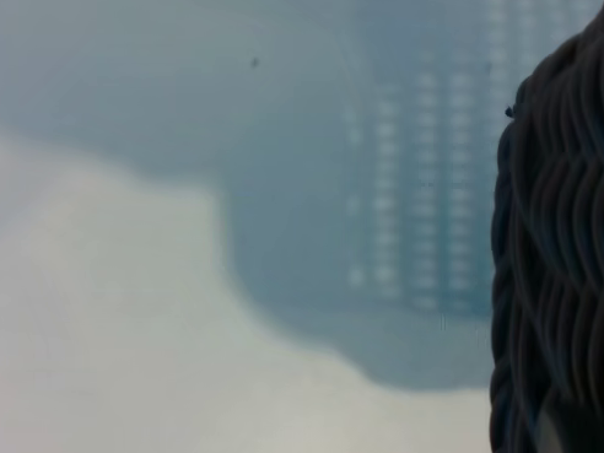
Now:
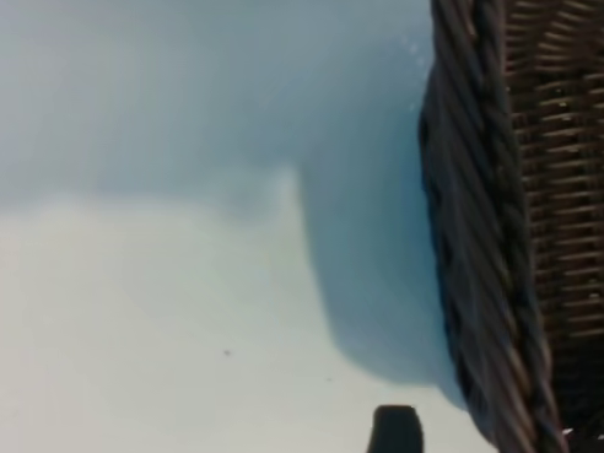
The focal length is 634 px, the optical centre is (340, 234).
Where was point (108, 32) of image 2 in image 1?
out of view
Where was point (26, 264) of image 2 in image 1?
out of view
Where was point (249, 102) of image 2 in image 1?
out of view
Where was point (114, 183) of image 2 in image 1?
out of view
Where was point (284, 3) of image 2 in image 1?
out of view
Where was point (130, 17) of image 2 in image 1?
out of view
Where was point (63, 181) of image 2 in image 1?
out of view
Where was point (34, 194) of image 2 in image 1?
out of view
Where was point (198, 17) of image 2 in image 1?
out of view
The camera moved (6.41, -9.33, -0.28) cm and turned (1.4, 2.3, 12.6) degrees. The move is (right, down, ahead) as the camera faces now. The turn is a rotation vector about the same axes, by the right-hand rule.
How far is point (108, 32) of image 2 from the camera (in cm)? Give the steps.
In image 1: out of view, so can't triangulate
Estimated depth ≈ 20.8 cm
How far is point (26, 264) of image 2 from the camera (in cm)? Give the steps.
In image 1: out of view, so can't triangulate
Estimated depth ≈ 19.7 cm
